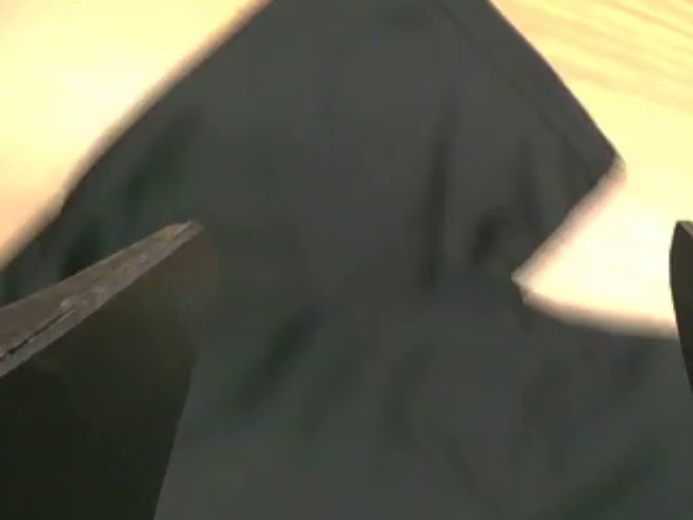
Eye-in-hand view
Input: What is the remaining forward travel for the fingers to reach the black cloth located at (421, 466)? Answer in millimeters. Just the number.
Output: 29
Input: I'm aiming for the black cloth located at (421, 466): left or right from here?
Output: left
